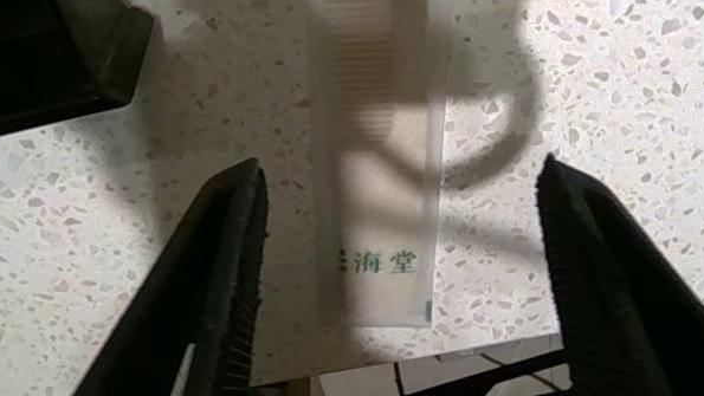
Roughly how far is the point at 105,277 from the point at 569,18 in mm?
163

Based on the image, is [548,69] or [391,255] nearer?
[548,69]

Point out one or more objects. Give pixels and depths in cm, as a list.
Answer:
- wrapped comb (374,85): 21.6 cm

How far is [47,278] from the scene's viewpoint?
0.250 metres

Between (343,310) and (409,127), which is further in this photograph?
(343,310)

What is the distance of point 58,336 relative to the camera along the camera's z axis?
0.868 feet

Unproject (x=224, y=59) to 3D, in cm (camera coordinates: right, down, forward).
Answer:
(-3.5, -3.8, 21.2)

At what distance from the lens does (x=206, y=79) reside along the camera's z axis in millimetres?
215

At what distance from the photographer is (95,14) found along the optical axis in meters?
0.171

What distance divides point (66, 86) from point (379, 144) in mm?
94

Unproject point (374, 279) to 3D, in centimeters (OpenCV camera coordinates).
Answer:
(0.7, 2.7, 25.2)

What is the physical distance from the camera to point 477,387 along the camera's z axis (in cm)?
41.3

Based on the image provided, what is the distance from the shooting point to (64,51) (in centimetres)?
16.5

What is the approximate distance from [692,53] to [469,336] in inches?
4.70

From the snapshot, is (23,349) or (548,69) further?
(23,349)

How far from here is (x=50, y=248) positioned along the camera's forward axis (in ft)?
0.800

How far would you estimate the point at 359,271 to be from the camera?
0.822 ft

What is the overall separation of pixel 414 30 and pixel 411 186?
50mm
